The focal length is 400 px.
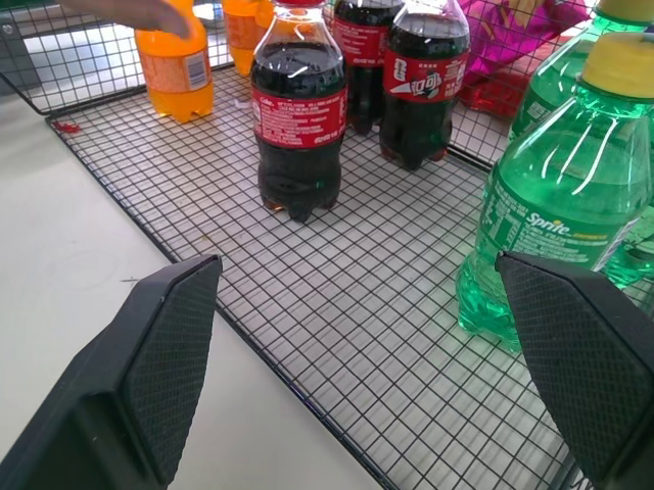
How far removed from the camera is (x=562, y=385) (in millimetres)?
76

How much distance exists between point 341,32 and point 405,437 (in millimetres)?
302

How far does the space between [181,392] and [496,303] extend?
0.19 m

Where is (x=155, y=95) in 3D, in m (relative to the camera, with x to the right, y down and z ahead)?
(-0.159, -0.143, 0.385)

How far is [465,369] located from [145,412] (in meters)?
0.21

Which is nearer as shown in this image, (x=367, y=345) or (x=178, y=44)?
(x=367, y=345)

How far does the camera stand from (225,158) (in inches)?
14.69

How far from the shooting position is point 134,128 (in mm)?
403

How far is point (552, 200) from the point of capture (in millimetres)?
169

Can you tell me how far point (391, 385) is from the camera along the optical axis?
226mm

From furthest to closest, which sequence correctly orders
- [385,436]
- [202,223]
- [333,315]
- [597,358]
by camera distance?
[202,223] → [333,315] → [385,436] → [597,358]

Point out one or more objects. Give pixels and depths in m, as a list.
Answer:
- cola bottle (299, 113): 0.251 m

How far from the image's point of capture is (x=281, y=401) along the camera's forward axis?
21.7 cm

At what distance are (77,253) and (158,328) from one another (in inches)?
10.33

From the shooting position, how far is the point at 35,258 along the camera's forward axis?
279 mm

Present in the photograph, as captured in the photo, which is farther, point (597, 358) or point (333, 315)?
point (333, 315)

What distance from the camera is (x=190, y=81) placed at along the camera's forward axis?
378mm

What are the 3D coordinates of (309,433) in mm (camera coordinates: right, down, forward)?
(-6, 97, 206)
